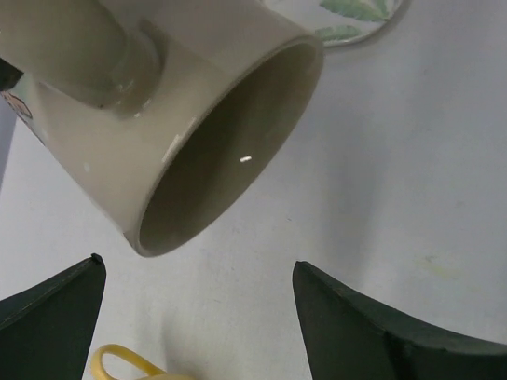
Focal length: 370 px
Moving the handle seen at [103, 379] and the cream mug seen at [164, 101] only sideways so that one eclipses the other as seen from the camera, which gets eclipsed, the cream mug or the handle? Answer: the handle
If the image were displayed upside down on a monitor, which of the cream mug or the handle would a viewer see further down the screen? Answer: the cream mug
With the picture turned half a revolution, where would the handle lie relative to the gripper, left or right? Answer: right
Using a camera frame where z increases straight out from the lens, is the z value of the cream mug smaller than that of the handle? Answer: yes
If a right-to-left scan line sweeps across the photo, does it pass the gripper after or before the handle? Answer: before
